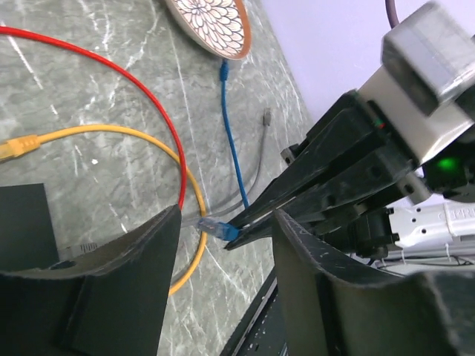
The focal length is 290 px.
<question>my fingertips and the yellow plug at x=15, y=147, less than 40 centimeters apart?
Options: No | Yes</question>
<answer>Yes</answer>
